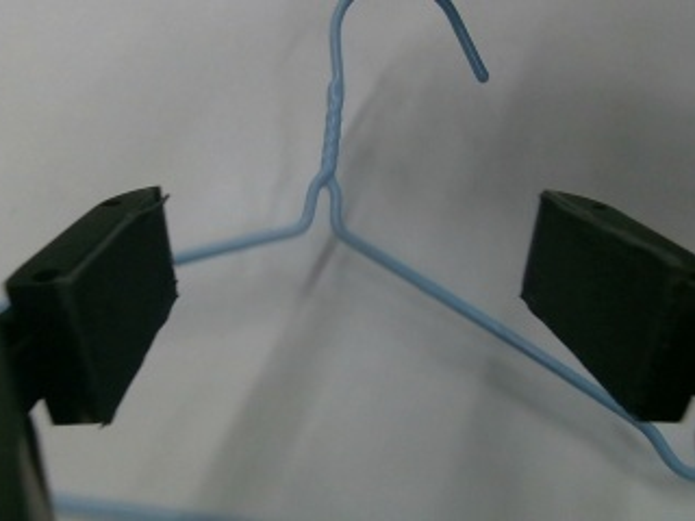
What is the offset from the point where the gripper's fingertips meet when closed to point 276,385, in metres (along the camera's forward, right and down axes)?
(0.065, -0.025, 0.051)

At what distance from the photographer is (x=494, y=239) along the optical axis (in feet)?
0.697

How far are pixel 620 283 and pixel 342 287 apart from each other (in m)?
0.120

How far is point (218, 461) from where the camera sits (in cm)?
15.9

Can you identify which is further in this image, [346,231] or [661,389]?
[346,231]

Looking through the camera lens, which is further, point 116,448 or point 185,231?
point 185,231

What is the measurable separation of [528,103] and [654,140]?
0.223ft

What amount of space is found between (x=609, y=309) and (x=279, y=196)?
0.147 m

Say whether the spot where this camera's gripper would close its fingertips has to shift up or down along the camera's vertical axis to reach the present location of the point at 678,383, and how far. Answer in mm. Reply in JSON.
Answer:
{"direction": "down", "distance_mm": 25}

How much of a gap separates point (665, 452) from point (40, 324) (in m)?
0.210

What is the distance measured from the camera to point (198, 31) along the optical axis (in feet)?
0.782

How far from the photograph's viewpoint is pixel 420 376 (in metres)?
0.182

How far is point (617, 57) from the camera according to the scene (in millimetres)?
276

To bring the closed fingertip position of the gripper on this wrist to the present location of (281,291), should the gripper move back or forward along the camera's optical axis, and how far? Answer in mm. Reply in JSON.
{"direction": "forward", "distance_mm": 80}

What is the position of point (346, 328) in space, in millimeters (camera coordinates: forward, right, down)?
(186, -1, 27)

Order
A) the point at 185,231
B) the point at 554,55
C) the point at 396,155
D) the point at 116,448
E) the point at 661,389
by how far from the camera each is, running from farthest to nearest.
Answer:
the point at 554,55 > the point at 396,155 > the point at 185,231 > the point at 116,448 > the point at 661,389

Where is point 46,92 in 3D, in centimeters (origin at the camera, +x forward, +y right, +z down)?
(21.1, -14.0, -7.9)

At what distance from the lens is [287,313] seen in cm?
18.5

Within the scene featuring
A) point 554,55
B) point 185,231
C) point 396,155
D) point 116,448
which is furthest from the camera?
point 554,55

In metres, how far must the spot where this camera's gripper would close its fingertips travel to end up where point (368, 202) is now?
0.106

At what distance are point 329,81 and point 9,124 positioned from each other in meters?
0.149

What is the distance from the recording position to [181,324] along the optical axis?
0.177 m

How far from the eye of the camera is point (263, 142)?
216 millimetres

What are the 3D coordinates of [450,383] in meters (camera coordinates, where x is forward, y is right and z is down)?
(0.183, 0.039, 0.047)

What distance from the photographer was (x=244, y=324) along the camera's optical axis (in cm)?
18.0

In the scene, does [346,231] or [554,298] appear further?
[346,231]

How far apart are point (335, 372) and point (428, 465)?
0.047 meters
